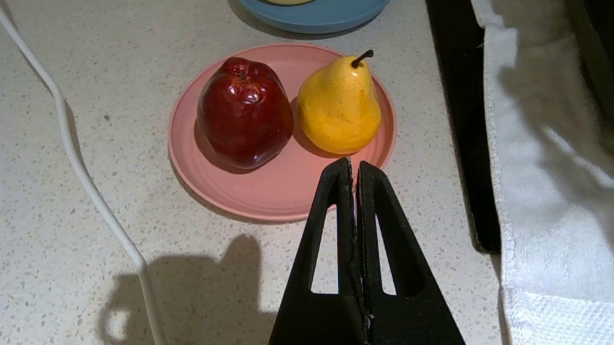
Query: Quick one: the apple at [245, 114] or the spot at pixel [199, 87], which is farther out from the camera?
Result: The spot at pixel [199, 87]
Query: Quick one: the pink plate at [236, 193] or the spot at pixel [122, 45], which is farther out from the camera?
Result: The spot at pixel [122, 45]
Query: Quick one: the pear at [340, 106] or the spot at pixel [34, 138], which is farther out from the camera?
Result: The spot at pixel [34, 138]
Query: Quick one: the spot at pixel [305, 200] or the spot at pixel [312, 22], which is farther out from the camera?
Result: The spot at pixel [312, 22]
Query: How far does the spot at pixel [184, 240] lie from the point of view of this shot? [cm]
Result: 30.6 cm
